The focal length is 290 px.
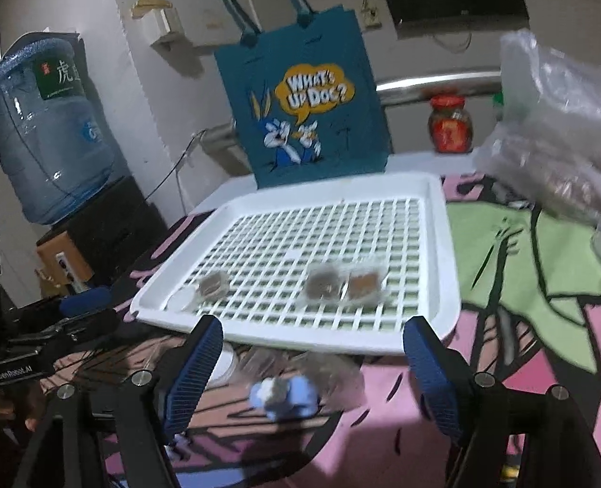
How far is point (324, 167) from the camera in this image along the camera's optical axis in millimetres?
515

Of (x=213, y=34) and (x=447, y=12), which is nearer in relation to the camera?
(x=213, y=34)

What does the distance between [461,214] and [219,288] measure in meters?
0.277

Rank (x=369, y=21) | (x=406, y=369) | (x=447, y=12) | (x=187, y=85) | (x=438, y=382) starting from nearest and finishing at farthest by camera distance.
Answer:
(x=438, y=382) → (x=406, y=369) → (x=187, y=85) → (x=447, y=12) → (x=369, y=21)

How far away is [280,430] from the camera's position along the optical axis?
165 millimetres

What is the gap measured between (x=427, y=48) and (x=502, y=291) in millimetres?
1507

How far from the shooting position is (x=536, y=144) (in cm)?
24.5

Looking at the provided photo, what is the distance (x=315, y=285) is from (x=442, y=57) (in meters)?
1.540

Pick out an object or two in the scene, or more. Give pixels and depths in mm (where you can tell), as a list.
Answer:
- clear plastic bag (584,142)
- printed cloth (523,256): 209 mm
- red-lidded jar (452,123): 416 mm

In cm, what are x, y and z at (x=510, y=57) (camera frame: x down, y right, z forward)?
(-21.3, 23.6, 21.2)

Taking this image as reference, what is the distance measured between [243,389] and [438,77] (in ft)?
1.881

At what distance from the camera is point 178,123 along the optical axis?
59.4 centimetres

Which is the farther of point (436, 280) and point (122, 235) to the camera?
point (122, 235)

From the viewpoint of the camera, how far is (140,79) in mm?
481

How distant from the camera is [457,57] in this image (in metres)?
1.116

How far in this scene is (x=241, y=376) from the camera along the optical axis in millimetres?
211

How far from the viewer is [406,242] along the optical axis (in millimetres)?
273

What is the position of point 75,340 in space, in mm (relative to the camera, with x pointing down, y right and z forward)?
(69, -161, 152)
